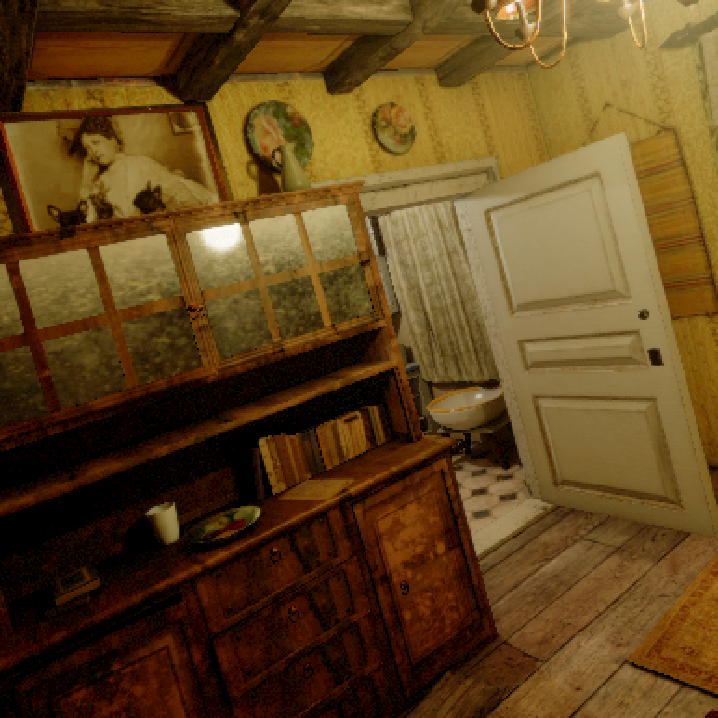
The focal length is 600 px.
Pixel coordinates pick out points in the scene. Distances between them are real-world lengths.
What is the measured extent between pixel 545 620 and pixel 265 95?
292cm

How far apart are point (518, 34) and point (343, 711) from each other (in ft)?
8.25

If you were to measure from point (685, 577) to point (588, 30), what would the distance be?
2.97m

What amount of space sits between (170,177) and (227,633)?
6.30 ft

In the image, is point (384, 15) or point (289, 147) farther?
point (289, 147)

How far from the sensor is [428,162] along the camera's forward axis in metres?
3.55

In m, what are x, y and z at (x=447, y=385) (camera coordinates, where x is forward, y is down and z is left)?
(5.86, 0.24, -0.87)

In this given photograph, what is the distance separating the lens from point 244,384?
280cm

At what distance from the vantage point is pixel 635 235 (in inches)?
115

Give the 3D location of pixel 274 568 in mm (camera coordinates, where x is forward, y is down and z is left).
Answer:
(2308, 773, 317)

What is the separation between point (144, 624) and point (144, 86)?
223 cm

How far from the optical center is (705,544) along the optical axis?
3.14 m

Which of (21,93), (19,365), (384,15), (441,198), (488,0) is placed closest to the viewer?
(488,0)

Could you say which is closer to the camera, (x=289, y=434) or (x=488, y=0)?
(x=488, y=0)

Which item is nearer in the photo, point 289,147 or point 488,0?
point 488,0

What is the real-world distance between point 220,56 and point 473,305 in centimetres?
316

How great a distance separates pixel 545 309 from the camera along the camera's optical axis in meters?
3.55

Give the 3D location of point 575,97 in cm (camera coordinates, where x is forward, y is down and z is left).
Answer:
(385, -176, -145)

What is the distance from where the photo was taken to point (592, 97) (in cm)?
376

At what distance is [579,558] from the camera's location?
3323 millimetres

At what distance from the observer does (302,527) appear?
2375 mm

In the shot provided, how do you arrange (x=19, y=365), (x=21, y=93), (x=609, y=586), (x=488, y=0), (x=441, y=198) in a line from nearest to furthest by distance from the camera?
(x=488, y=0)
(x=19, y=365)
(x=21, y=93)
(x=609, y=586)
(x=441, y=198)

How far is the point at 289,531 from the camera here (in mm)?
2332
